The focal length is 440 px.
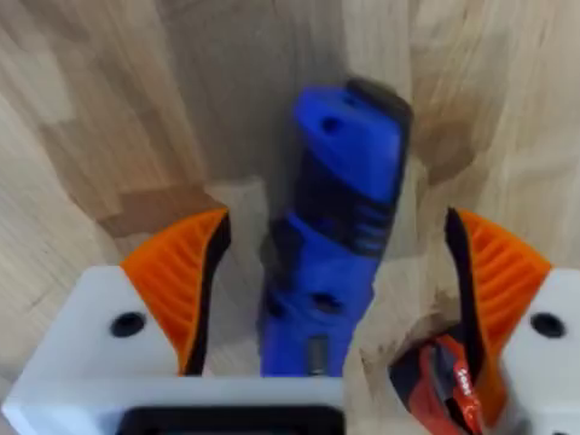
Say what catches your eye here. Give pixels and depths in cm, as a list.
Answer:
- blue pen-shaped electric screwdriver [334,230]: 16.6 cm

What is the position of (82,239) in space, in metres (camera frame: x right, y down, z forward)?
(-0.085, 0.009, 0.193)

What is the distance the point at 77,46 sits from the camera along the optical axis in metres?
0.144

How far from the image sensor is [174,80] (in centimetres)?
15.6

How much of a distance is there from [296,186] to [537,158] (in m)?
0.133

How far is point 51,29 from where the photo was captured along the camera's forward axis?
0.457 ft

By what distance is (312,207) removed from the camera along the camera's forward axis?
0.164 m

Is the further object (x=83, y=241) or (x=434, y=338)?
(x=434, y=338)

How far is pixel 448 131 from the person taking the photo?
0.192 m

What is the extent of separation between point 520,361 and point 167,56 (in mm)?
141

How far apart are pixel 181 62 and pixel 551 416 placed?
14.9 cm

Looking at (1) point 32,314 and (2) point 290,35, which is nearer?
(2) point 290,35

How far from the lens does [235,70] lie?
0.157 metres

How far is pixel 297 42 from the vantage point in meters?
0.154

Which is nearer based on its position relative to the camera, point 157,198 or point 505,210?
point 157,198

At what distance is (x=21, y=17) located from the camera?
0.136 m

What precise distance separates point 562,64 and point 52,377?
21.4 cm

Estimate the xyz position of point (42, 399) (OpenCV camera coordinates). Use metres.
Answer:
(-0.054, 0.040, 0.104)
